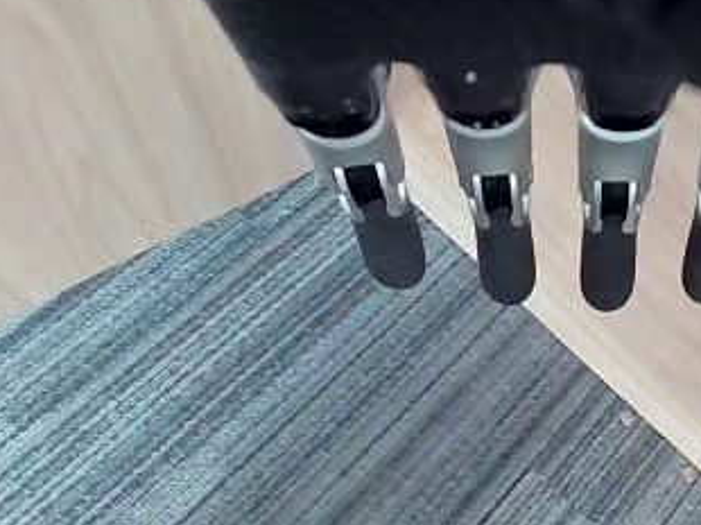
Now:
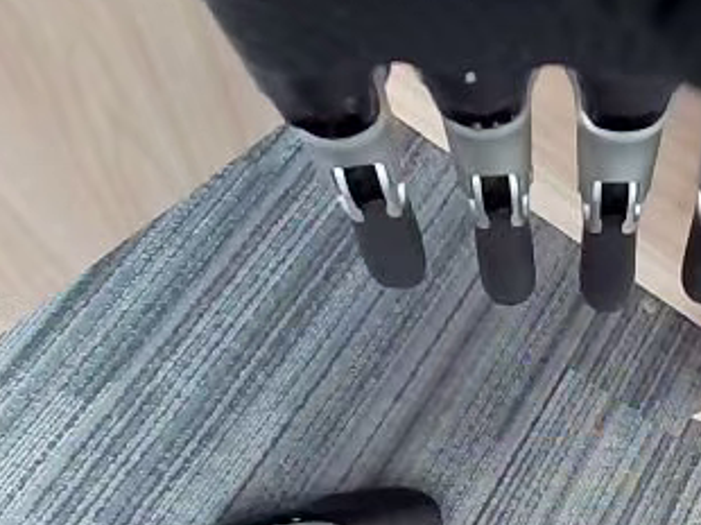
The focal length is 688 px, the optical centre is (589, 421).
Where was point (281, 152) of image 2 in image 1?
[279, 210]
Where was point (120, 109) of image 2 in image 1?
[93, 156]
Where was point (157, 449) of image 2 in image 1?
[78, 490]
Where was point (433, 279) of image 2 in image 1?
[408, 355]
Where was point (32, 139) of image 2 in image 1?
out of view
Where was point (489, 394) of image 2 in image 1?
[441, 484]
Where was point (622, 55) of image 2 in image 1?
on the gripper
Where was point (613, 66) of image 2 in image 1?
on the gripper
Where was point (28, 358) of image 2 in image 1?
out of view
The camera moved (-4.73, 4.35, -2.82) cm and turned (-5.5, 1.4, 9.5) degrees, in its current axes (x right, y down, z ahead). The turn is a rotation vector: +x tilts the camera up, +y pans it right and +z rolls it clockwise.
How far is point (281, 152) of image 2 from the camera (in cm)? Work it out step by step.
In image 1: (279, 210)
Lens distortion: small
Corrected for the turn = (279, 210) rotated by (5.5, -1.4, -9.5) degrees = (211, 191)
Disparity in x = 211 − 281 = -70 px
Pixels from centre = 211 − 589 = -378 px
Depth = (focal length × move right − pixels from centre × move ahead) ÷ disparity = (688 × (-4.73) − (-378) × (-2.82)) ÷ (-70) = (-3254.24 − 1065.96) ÷ (-70) = -4320.2 ÷ (-70) = 61.7 cm
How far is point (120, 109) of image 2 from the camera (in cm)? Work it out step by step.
In image 1: (93, 156)
Lens distortion: small
Corrected for the turn = (93, 156) rotated by (5.5, -1.4, -9.5) degrees = (3, 165)
Disparity in x = 3 − 120 = -117 px
Pixels from centre = 3 − 589 = -586 px
Depth = (focal length × move right − pixels from centre × move ahead) ÷ disparity = (688 × (-4.73) − (-586) × (-2.82)) ÷ (-117) = (-3254.24 − 1652.52) ÷ (-117) = -4906.76 ÷ (-117) = 41.9 cm
